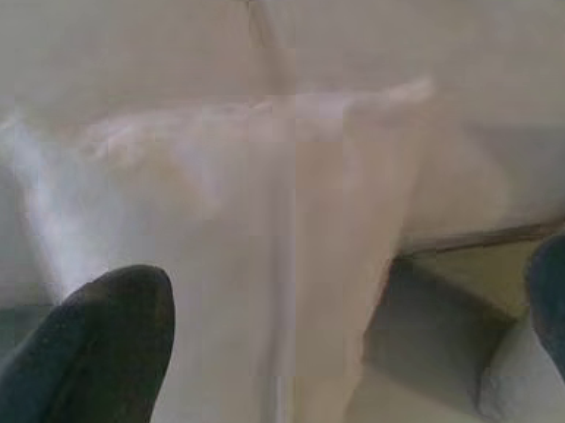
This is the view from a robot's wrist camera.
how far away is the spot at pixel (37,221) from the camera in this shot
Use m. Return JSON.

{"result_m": 0.331}

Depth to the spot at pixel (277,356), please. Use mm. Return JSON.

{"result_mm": 419}

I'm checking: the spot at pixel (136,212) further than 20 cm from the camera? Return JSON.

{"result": true}

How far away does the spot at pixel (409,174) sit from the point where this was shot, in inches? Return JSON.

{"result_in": 16.0}

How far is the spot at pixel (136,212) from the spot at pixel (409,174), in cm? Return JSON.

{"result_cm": 19.0}

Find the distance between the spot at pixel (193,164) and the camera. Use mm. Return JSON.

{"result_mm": 327}

